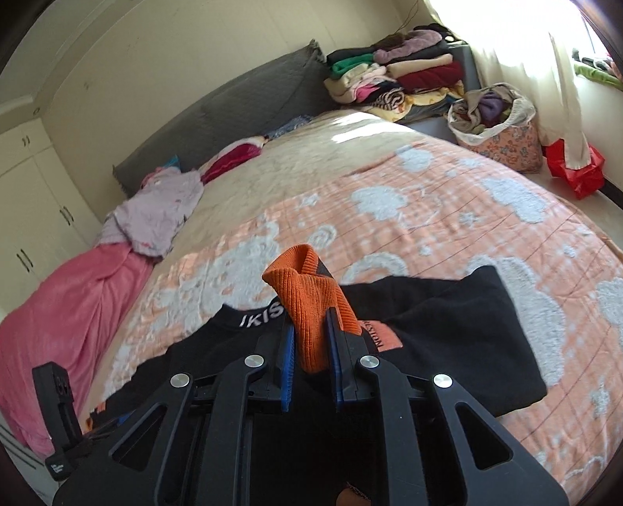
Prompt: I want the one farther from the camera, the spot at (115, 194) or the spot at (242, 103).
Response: the spot at (115, 194)

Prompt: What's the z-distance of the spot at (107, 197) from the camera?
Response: 191.3 centimeters

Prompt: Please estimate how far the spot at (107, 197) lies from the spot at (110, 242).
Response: 200.3 centimeters

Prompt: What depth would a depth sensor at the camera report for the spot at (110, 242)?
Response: 69.7 centimeters

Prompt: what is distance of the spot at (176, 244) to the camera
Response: 81.9 centimeters

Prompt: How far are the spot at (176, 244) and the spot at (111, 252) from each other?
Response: 26.9 centimeters

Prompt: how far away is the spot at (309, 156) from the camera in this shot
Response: 87.1 centimeters

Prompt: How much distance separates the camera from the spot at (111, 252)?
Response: 66.8 centimeters

